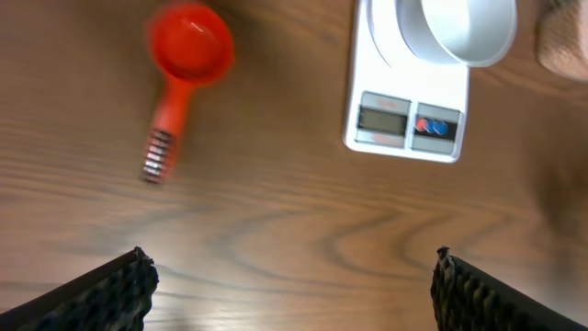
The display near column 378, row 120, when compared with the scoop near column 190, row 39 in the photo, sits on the right.
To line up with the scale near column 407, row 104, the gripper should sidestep right.
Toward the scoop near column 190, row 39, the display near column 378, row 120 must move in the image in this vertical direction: up.
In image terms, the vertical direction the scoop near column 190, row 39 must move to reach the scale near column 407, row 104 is down.
